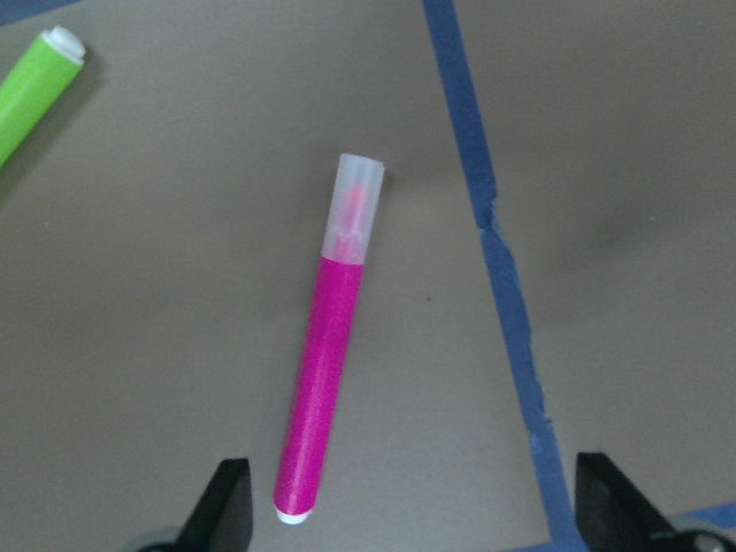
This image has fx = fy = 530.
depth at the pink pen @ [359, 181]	175mm.
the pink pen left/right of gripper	Left.
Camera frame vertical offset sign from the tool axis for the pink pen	Up.
